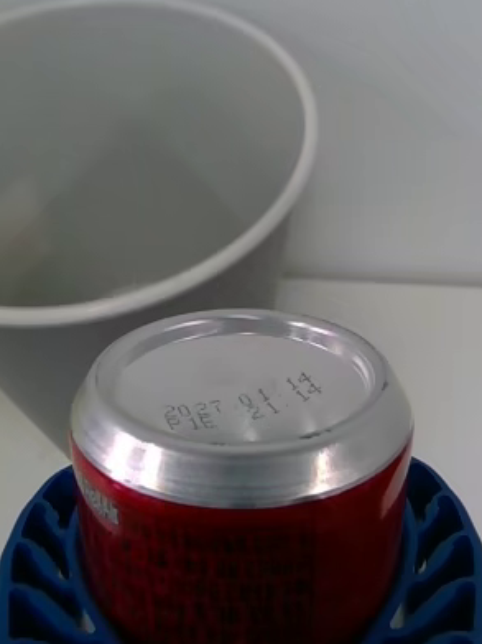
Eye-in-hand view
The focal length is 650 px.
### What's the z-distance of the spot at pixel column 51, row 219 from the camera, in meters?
0.402 meters or so.

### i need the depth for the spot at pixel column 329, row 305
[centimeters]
Looks like 48.2 centimeters.

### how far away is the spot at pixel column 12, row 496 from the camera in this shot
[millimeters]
I'd estimate 411 millimeters.

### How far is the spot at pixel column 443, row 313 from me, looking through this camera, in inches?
Roughly 18.8 inches.

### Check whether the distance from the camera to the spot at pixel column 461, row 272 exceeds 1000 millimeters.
No

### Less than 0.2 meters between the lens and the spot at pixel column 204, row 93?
No

